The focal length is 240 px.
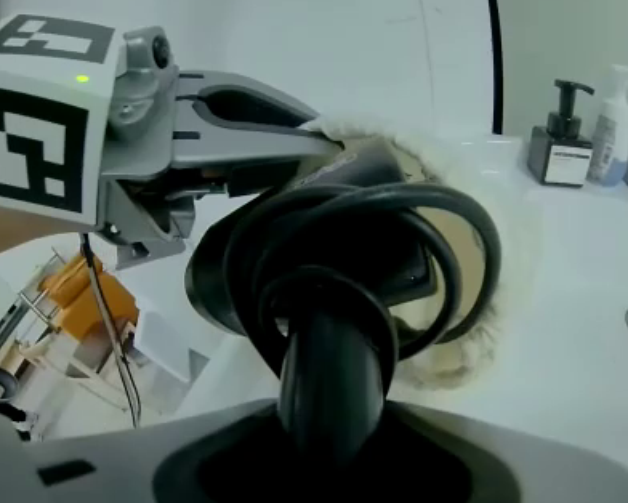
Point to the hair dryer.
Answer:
(330, 290)

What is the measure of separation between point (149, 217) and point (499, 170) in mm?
438

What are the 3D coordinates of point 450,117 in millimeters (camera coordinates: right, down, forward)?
(217, -226, 339)

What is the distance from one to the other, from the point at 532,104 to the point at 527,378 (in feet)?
1.738

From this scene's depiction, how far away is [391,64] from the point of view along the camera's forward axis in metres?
0.330

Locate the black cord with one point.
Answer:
(465, 226)

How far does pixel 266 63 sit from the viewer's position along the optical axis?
0.416m

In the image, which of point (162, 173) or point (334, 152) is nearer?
point (162, 173)

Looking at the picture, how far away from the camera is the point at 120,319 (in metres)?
1.079

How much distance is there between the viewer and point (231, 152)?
11.3cm

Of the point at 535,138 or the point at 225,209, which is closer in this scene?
the point at 535,138

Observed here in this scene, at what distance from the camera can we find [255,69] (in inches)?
17.08

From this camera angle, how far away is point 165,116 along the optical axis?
10.8 centimetres

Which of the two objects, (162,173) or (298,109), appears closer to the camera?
(162,173)

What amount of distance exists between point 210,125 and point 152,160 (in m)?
0.035

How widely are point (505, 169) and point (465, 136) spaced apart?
0.085 metres

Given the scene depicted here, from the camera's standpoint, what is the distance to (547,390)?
10.0 centimetres

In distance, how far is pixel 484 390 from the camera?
0.386 ft

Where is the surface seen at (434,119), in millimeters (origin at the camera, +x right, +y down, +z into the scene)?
(194, -225, 353)
